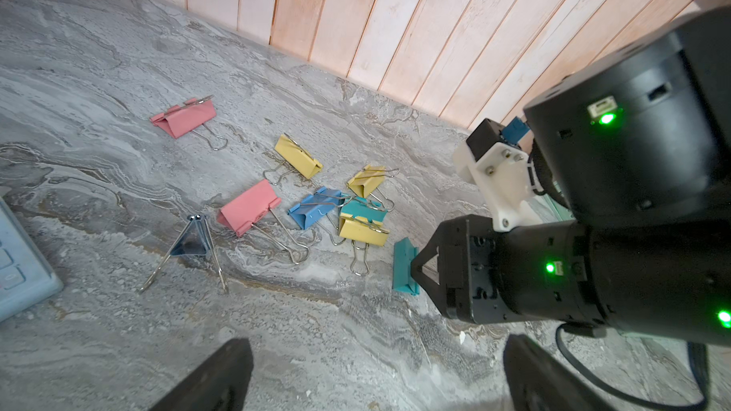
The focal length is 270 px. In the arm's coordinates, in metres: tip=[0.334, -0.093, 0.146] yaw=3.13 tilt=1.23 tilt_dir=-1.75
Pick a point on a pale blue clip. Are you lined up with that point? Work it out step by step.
Pale blue clip: at (191, 241)
Where the gripper would land if lowered straight down: (296, 396)
Gap right in the picture ~ -0.098 m
Gap up in the picture ~ 0.086 m
Picture right, in the arm's axes = (cos(yaw), sin(yaw)) = (cos(3.13), sin(3.13)) = (-1.000, 0.012)
Picture up, in the arm's axes = (-sin(yaw), cos(yaw)) = (-0.012, -1.000)
Move = gap right * picture right + gap up * picture up = -0.098 * (-1.000, 0.012) + 0.086 * (-0.012, -1.000) = (0.097, -0.087) m
Goal = tip + move = (0.334, -0.093) + (0.097, -0.087) = (0.431, -0.180) m
Length of the move = sqrt(0.097**2 + (-0.087)**2) = 0.130 m
Lined up (within 0.02 m)? 0.130 >= 0.02, so no
